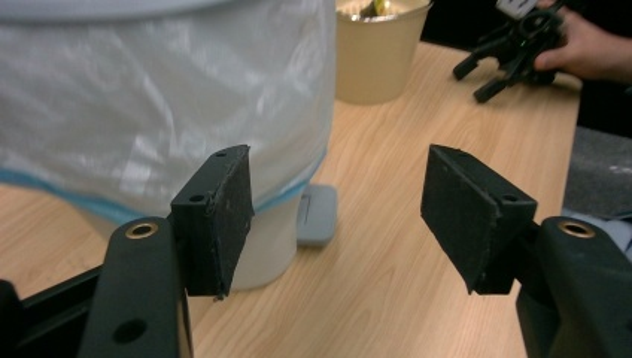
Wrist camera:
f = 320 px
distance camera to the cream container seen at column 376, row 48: 42.1cm.
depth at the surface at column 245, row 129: 14.0cm.
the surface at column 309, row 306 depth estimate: 28.4cm.
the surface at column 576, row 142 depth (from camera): 138.3cm.
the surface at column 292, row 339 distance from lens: 26.6cm.
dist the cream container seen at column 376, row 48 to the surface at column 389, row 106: 9.6cm.
